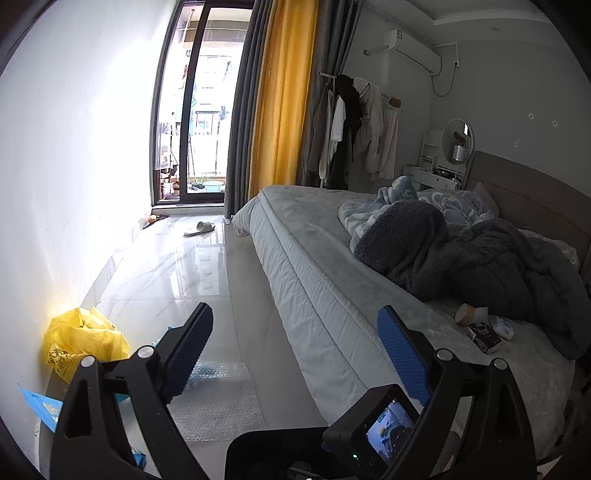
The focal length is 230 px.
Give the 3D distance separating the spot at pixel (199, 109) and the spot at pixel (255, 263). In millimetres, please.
1574 mm.
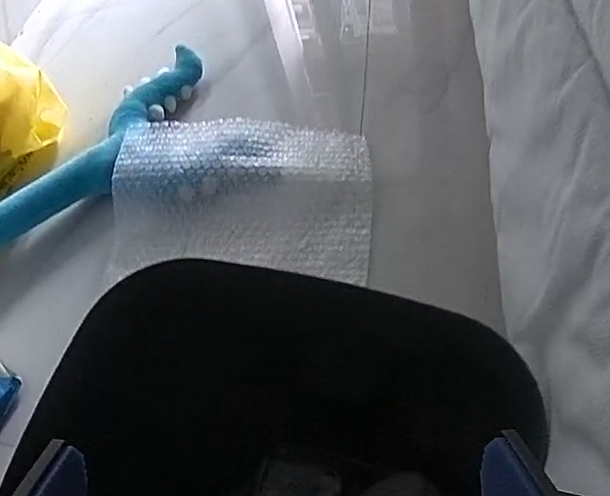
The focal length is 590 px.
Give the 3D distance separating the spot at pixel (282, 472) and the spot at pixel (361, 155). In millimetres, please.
366 mm.
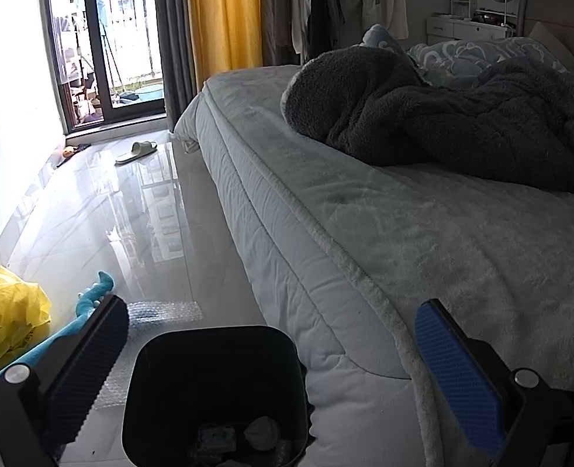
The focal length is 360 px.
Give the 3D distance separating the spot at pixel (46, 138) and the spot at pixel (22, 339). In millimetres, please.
1417 mm.
